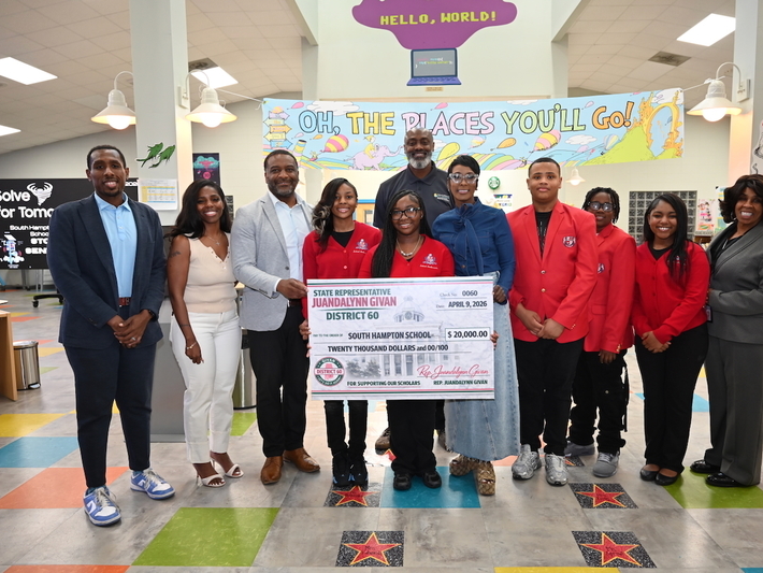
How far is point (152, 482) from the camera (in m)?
2.87
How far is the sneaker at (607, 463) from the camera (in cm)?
308.8
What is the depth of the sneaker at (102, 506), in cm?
268.7
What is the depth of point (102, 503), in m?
2.63
